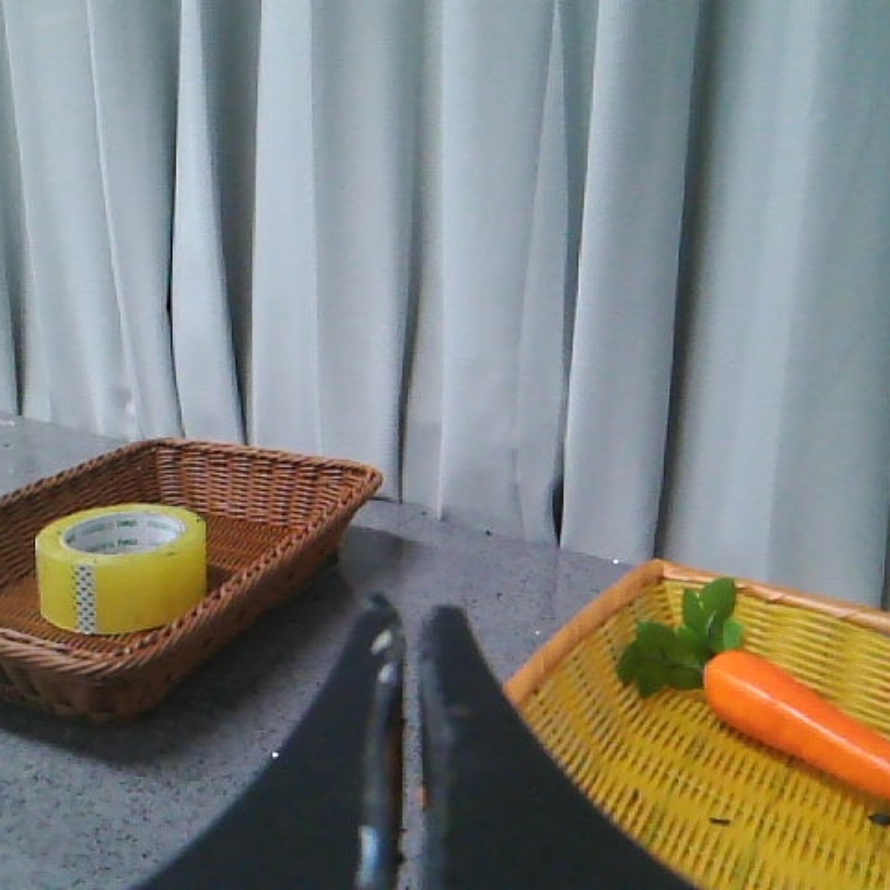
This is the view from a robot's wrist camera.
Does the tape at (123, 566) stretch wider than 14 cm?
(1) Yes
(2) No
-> 2
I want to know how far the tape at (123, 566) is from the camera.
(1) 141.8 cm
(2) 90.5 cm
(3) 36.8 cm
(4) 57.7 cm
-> 4
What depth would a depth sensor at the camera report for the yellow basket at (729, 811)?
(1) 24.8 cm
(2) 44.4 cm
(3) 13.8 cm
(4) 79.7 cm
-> 2
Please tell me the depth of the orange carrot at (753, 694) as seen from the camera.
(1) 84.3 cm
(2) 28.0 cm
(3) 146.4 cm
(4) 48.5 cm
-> 4
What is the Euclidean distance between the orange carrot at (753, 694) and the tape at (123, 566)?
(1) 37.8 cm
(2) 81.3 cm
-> 1
